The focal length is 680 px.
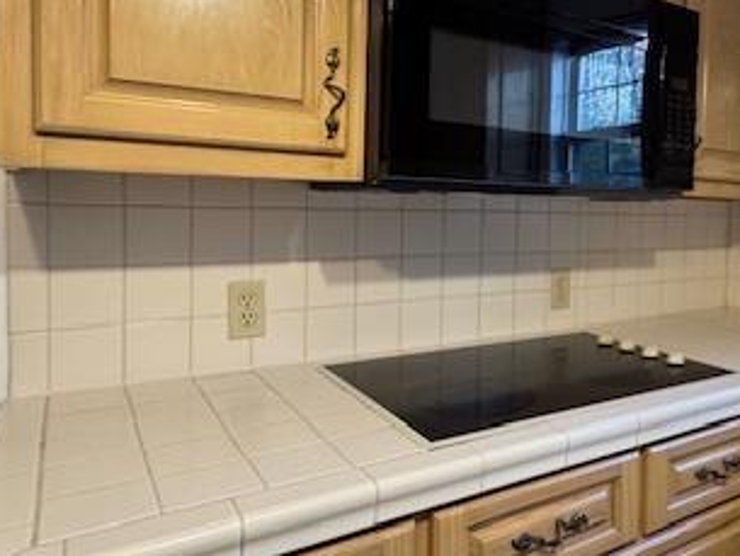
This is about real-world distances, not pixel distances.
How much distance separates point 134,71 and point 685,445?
1049mm

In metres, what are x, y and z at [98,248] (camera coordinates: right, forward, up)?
(-0.44, 1.29, 0.06)

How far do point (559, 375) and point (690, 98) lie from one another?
2.20ft

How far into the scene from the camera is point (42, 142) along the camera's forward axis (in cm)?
97

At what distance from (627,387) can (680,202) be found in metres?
0.94

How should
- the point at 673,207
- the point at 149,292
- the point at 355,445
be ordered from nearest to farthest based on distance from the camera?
the point at 355,445 < the point at 149,292 < the point at 673,207

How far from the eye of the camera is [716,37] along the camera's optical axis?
4.75 ft

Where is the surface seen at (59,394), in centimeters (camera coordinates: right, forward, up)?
(-49, 129, -18)

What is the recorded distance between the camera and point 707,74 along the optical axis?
1.45 metres

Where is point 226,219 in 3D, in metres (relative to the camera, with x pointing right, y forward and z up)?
(-0.25, 1.36, 0.11)

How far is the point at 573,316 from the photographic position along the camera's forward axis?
5.73ft

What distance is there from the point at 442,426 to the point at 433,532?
0.17 metres

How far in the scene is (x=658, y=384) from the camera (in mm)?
1210

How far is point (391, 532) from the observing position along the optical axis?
0.90m

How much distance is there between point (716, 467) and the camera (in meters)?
1.19

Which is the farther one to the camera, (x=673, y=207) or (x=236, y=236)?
(x=673, y=207)

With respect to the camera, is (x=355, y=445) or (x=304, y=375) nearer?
(x=355, y=445)

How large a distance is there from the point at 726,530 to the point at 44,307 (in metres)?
1.28

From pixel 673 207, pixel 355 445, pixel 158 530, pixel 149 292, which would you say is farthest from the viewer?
pixel 673 207

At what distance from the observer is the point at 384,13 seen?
1054mm

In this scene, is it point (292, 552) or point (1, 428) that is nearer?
point (292, 552)

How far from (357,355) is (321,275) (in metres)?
0.19

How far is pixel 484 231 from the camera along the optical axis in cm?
160
